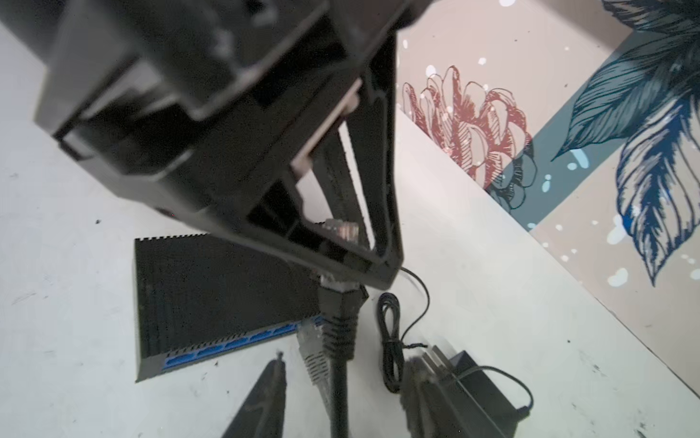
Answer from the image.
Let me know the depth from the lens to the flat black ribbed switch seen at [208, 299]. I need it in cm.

18.8 centimeters.

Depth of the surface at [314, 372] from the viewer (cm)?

20.2 centimeters.

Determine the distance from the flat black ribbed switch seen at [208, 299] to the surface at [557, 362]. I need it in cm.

32.6 centimeters.

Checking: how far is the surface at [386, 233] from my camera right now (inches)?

4.3 inches.

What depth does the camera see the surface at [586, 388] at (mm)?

324 millimeters.

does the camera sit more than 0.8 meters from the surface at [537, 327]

No.

